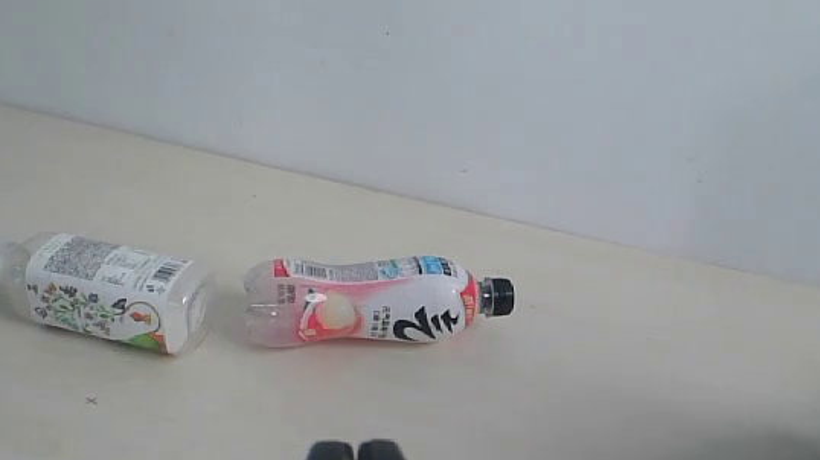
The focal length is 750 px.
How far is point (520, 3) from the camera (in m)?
0.642
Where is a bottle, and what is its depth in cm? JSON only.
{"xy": [128, 294], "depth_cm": 53.4}
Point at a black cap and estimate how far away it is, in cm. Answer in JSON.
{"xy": [503, 293], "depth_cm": 58.9}
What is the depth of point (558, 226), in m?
0.750
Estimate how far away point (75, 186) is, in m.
0.755
